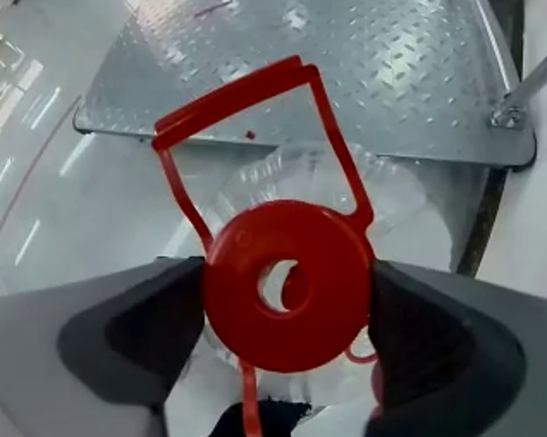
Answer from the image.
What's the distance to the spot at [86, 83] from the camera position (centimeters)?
~92.7 cm
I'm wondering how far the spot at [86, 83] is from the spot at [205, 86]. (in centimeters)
~84.9 cm
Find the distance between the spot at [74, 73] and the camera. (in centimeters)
~97.1 cm
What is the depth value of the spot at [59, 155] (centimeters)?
~88.2 cm
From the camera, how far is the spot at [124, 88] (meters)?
~0.583 m
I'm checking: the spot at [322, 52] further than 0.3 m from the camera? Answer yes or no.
yes
